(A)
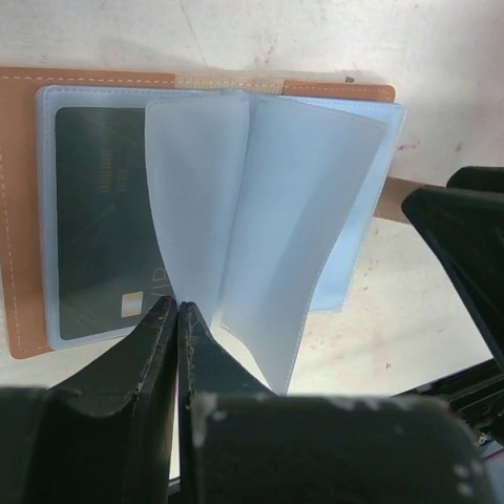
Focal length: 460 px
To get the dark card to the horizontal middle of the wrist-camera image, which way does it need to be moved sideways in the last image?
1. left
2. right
2.
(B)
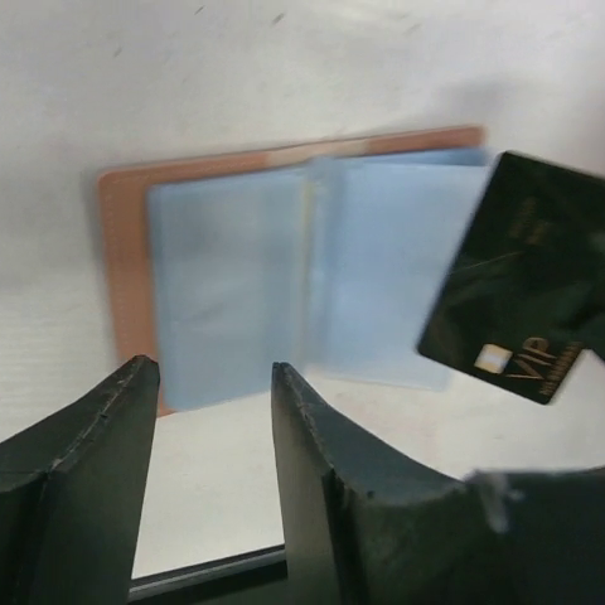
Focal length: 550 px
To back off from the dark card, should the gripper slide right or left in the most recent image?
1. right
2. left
2.
